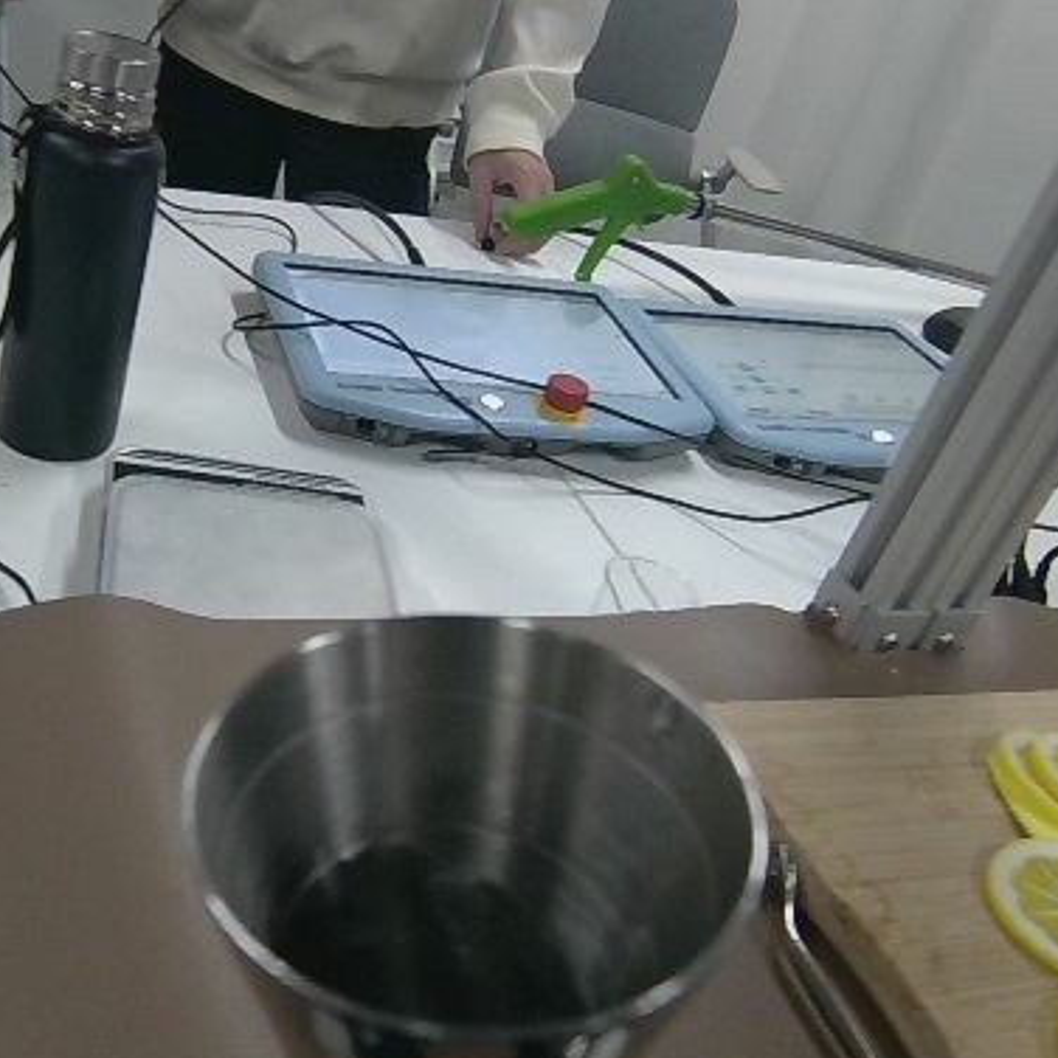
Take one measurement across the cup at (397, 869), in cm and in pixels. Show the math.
Physical size ≈ 6.8 cm
Edge pixels: (198, 869), (763, 869)
Apparent size = 763 − 198 = 565 px
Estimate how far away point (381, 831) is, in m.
0.191
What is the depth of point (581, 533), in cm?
79.4
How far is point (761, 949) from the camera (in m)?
0.399
